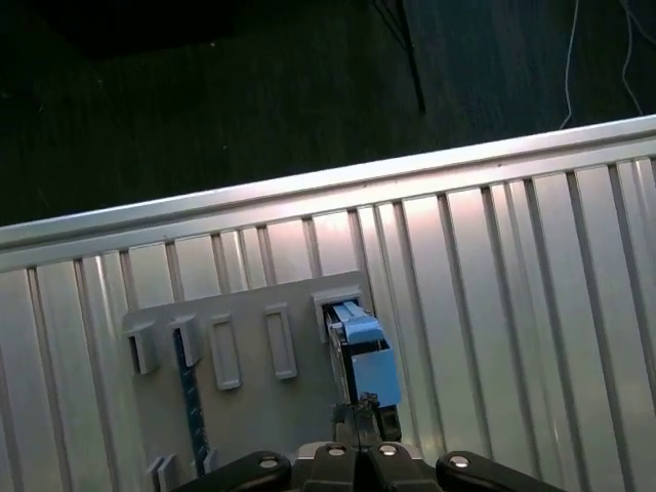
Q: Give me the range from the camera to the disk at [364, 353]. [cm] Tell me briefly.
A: Around 19.1 cm.
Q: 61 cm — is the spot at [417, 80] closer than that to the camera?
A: No.
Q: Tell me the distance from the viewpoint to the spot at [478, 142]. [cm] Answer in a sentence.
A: It's roughly 120.4 cm from the lens.
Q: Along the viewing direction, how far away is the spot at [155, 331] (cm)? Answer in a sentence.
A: The depth is 33.1 cm.
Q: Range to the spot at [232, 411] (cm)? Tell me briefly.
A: Roughly 33.2 cm from the viewpoint.
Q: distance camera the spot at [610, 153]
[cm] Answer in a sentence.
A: I'd estimate 35.8 cm.
